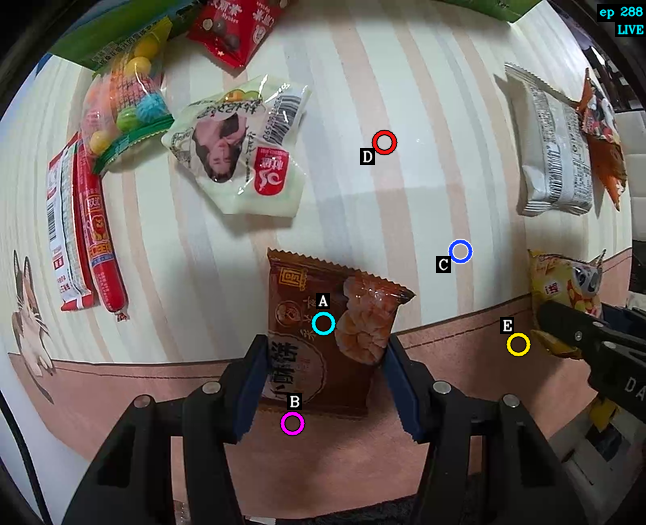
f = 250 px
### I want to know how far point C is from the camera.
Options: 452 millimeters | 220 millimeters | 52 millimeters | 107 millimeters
107 millimeters

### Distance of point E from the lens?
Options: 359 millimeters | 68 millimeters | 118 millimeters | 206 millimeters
118 millimeters

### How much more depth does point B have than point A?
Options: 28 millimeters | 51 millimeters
28 millimeters

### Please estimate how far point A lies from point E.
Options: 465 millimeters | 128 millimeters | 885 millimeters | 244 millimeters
128 millimeters

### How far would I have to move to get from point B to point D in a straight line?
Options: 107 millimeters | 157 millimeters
157 millimeters

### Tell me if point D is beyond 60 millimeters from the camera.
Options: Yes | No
Yes

